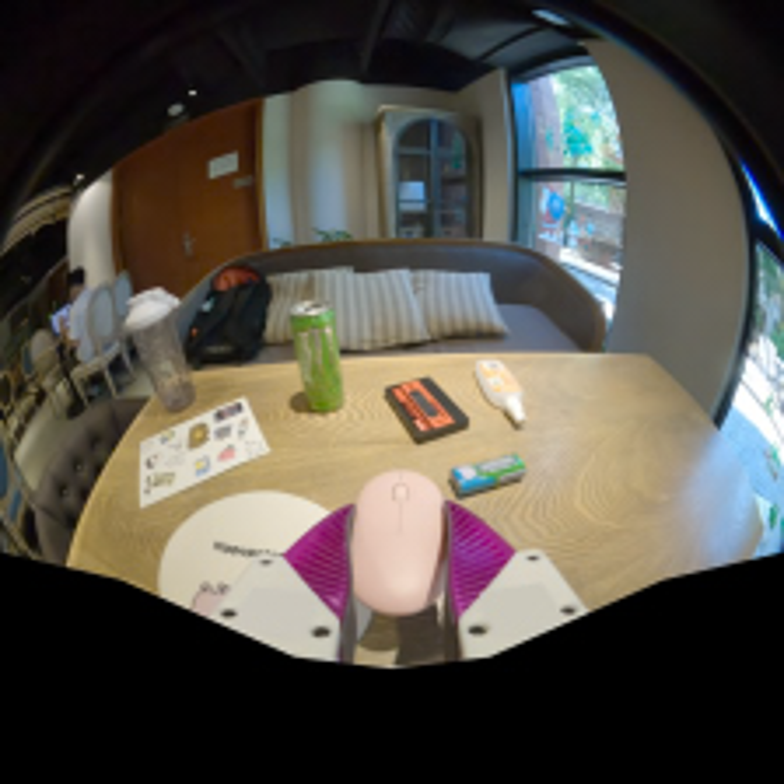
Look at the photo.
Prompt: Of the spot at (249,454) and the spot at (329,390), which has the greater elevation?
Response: the spot at (329,390)

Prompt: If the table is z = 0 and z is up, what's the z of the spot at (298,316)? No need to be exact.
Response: 6 in

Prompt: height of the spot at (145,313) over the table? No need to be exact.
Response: 7 in

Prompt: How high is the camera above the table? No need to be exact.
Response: 11 in

